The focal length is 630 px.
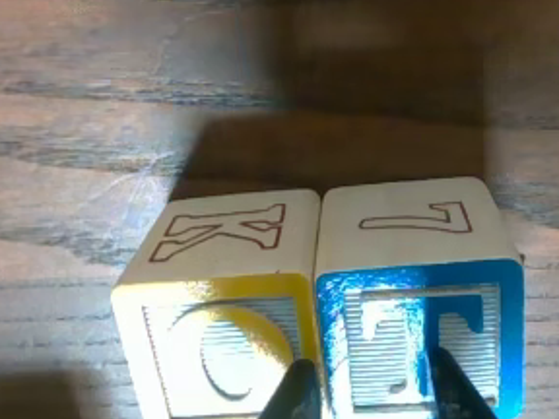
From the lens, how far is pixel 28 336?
0.138 metres

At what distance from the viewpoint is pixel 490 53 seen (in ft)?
0.337

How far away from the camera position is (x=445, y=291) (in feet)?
0.285

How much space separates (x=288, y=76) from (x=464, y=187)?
3.6 centimetres

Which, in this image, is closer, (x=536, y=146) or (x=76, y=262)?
(x=536, y=146)

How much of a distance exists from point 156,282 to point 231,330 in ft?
0.043

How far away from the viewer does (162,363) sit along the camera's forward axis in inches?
3.87

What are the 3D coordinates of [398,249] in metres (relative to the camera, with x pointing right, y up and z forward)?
(0.018, -0.006, 0.091)

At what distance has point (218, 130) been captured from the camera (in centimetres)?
11.4

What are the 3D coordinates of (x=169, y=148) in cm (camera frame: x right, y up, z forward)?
(-1.9, 1.1, 11.7)

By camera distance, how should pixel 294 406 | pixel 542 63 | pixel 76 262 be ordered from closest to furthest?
pixel 294 406 → pixel 542 63 → pixel 76 262

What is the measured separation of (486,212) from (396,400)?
3.2 centimetres

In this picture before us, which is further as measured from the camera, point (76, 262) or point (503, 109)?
point (76, 262)

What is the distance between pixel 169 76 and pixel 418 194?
0.157 feet

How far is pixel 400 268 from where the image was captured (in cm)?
8.6

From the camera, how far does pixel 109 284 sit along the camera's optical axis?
13.0 cm

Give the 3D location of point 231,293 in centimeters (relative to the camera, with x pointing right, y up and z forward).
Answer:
(-0.6, -1.2, 9.2)

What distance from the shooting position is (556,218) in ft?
0.373

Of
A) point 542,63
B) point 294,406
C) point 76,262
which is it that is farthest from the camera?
point 76,262

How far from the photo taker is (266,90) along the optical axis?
11.0 centimetres

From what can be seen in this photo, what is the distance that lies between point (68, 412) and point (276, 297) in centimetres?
7.7

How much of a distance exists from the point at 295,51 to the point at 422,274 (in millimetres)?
45
